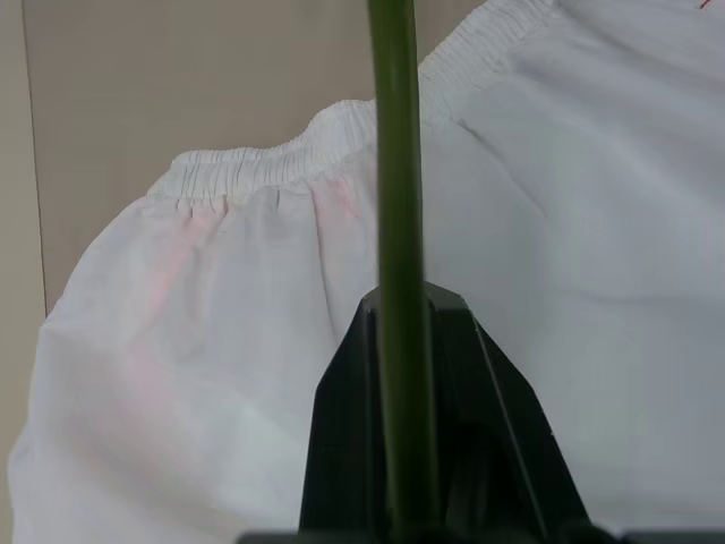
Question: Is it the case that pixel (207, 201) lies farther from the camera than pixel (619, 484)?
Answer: yep

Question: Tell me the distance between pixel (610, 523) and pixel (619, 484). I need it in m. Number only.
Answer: 0.012

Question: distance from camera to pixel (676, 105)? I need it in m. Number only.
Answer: 0.157

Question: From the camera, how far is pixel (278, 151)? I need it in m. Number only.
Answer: 0.210

